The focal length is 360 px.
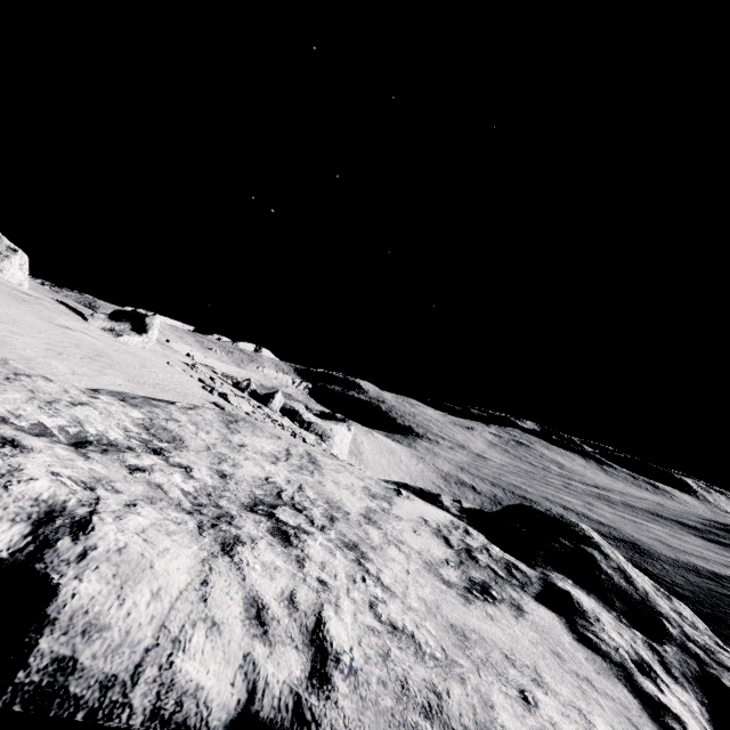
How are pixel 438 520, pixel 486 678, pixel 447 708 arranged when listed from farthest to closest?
pixel 438 520 > pixel 486 678 > pixel 447 708

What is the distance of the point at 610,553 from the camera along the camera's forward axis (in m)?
12.4

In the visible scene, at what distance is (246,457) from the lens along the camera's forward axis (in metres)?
9.08

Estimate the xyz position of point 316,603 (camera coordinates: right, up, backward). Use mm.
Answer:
(-601, -2964, -4527)

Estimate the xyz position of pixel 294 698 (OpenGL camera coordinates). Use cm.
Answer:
(-67, -317, -347)

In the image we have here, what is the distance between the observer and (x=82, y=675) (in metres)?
2.76

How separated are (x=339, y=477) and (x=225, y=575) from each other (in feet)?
23.3

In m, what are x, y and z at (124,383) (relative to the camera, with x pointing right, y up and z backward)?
(-8.04, -0.63, -12.23)

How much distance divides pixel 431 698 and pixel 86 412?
22.3 feet

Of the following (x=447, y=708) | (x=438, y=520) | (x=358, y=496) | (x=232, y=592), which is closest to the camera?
(x=232, y=592)

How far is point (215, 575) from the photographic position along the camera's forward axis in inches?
154

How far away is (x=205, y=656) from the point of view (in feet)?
10.6

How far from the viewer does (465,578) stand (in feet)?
27.3

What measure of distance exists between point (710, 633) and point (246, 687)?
16435mm

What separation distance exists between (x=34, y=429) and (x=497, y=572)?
9988mm

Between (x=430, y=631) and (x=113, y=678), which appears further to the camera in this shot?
(x=430, y=631)

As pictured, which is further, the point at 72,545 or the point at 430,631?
the point at 430,631

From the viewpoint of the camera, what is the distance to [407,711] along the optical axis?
13.1 ft

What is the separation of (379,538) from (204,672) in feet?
17.7

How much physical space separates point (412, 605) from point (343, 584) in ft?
4.77

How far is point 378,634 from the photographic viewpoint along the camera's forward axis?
15.7ft

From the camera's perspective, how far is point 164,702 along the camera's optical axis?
2.96 metres
